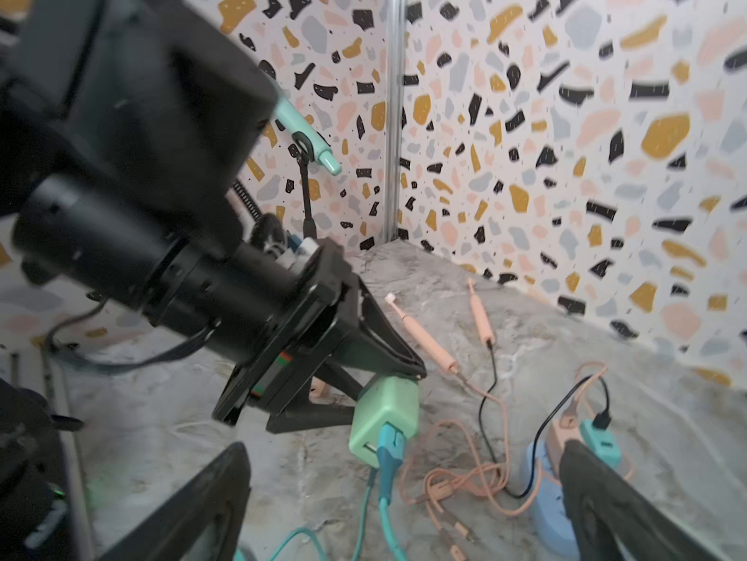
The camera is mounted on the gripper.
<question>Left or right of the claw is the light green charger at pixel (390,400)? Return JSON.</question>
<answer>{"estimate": "left"}</answer>
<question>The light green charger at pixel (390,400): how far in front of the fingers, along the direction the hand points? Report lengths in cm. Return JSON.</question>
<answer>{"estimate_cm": 6.6}</answer>
